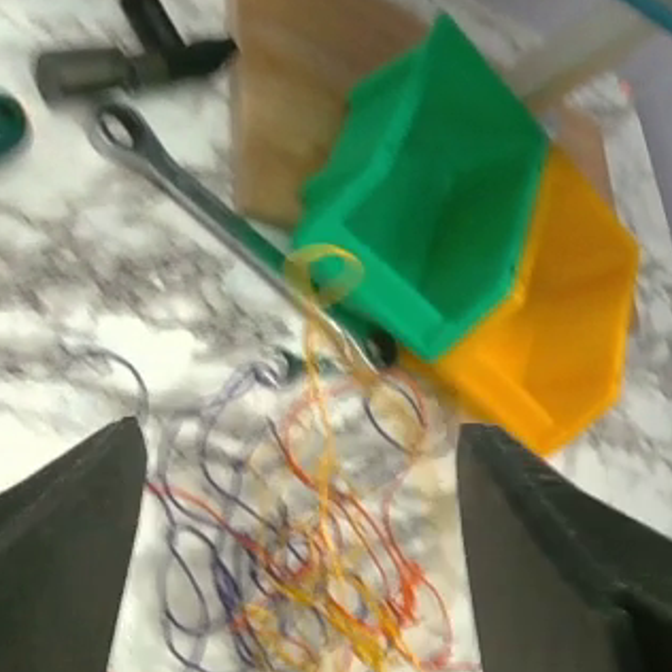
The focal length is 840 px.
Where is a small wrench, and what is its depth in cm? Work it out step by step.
Pixel: (120, 137)
Edges: (95, 112), (394, 357)
Apparent size = √((394 − 95)² + (357 − 112)²) = 387 px
Real size ≈ 22.7 cm
Depth = focal length × real size / apparent size = 840 × 22.7 / 387 = 49.3 cm
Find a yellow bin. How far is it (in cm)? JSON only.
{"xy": [536, 371], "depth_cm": 61.5}
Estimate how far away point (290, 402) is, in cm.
47.6
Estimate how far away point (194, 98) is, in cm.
49.5
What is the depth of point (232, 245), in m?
0.478
